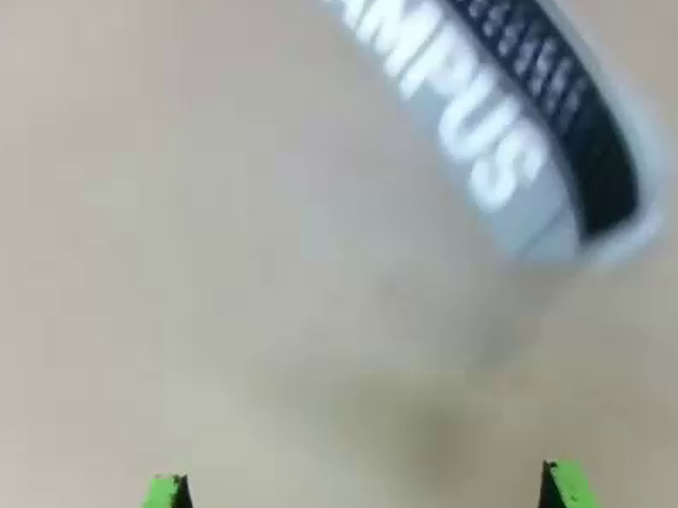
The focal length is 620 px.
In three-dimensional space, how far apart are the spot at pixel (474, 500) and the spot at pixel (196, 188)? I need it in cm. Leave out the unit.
21.5
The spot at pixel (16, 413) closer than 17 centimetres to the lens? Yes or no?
no
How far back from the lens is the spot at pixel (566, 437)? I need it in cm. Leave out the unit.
28.5
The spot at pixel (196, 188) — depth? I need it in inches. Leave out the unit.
12.4
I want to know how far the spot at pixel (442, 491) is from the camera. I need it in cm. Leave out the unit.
29.7
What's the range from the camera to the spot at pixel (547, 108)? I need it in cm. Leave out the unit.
20.5
